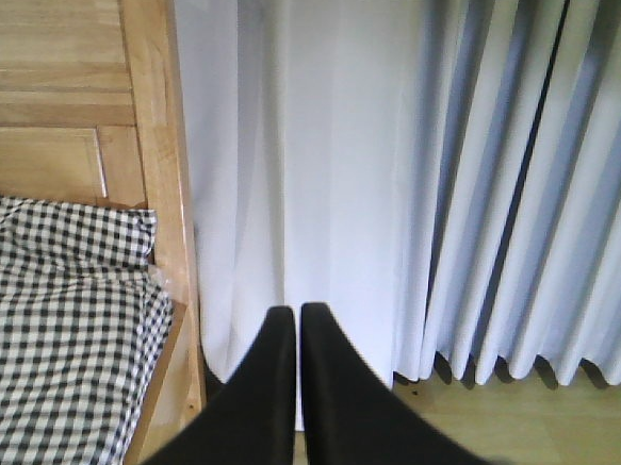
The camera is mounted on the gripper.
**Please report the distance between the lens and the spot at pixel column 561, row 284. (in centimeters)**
about 122.0 centimeters

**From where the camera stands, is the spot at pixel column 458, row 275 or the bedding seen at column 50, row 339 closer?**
the bedding seen at column 50, row 339

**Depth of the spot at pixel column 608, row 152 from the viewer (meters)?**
about 1.094 meters

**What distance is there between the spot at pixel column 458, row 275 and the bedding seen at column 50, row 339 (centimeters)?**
about 86.2 centimeters

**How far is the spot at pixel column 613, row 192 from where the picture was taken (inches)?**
about 44.9 inches

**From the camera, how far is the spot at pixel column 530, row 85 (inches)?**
about 38.9 inches

